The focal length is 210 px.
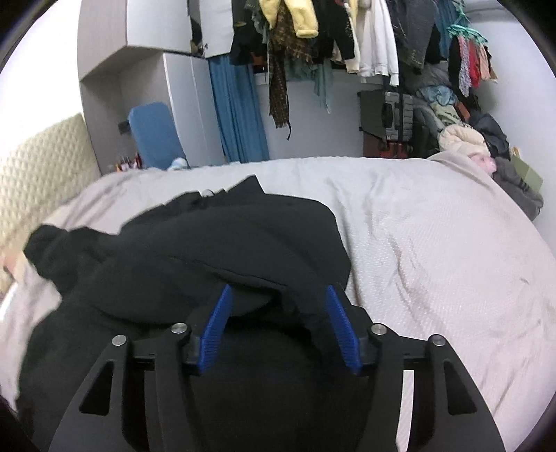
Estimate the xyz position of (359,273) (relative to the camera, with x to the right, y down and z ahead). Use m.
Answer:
(0.122, 0.059, 0.291)

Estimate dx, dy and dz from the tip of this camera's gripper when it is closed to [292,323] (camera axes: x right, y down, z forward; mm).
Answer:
(13, 42, 45)

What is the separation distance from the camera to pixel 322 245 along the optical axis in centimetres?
21.3

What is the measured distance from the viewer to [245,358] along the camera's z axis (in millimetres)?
180

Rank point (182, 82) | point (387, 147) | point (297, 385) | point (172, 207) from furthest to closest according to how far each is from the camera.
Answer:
point (387, 147) > point (182, 82) > point (172, 207) > point (297, 385)

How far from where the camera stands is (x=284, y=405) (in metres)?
0.142

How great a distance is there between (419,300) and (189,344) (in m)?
0.285

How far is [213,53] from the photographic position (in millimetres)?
1369

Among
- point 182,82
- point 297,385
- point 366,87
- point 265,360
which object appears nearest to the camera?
point 297,385

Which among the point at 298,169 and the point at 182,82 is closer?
the point at 298,169

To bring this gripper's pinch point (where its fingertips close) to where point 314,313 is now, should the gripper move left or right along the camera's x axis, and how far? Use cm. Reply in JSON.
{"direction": "right", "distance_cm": 3.0}

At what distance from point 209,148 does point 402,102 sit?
163.7 cm

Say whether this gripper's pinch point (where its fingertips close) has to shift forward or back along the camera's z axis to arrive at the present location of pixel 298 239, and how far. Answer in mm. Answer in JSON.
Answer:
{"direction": "forward", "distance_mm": 81}

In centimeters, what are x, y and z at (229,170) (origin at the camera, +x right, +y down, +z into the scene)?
(-16.2, -21.7, 71.5)

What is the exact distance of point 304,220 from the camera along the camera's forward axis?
0.238m

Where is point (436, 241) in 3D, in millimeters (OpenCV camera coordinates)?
(294, 16, 310)

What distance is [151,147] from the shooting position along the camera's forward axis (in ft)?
3.133

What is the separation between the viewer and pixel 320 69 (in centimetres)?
116.2

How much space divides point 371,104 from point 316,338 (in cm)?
191.6

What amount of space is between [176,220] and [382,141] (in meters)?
1.693

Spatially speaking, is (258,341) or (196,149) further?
(196,149)

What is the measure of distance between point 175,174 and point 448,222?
2.998ft

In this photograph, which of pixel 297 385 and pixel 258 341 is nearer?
pixel 297 385

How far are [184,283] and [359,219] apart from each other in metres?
0.331

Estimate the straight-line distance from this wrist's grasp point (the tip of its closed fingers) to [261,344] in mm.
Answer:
97

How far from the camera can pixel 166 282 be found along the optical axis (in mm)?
195

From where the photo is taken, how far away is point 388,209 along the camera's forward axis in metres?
0.407
